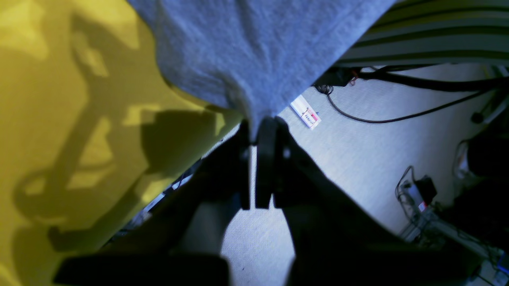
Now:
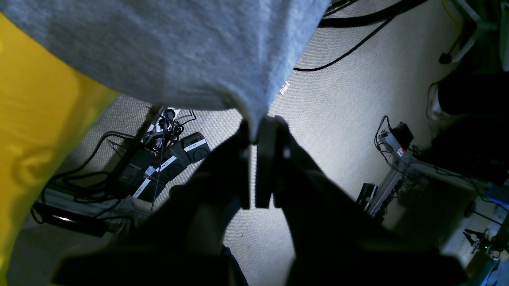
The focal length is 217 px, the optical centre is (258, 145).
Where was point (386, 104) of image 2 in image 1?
[413, 154]
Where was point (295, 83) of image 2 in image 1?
[325, 119]
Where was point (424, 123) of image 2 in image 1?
[449, 180]
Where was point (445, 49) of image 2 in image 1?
[476, 109]
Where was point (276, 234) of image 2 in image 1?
[279, 274]
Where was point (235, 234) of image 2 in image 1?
[236, 267]
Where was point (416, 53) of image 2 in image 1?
[449, 108]
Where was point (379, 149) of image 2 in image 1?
[399, 200]
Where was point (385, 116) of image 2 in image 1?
[411, 167]
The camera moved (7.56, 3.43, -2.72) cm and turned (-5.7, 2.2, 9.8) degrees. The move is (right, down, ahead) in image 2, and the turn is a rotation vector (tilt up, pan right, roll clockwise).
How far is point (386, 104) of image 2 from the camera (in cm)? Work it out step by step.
In image 1: (413, 154)
Lens distortion: small
With the camera's turn undone = (413, 154) rotated by (5.7, -2.2, -9.8) degrees = (399, 107)
Disparity in x = 399 − 386 = 13 px
Pixels from centre = 399 − 258 = 141 px
Depth = (focal length × move right − pixels from centre × move ahead) ÷ disparity = (217 × 7.56 − 141 × (-2.72)) ÷ 13 = (1640.52 − (-383.52)) ÷ 13 = 2024.04 ÷ 13 = 155.7 cm
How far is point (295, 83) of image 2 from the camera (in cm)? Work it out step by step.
In image 1: (325, 119)
Lens distortion: small
With the camera's turn undone = (325, 119) rotated by (5.7, -2.2, -9.8) degrees = (310, 87)
Disparity in x = 310 − 295 = 15 px
Pixels from centre = 310 − 258 = 52 px
Depth = (focal length × move right − pixels from centre × move ahead) ÷ disparity = (217 × 7.56 − 52 × (-2.72)) ÷ 15 = (1640.52 − (-141.44)) ÷ 15 = 1781.96 ÷ 15 = 118.8 cm
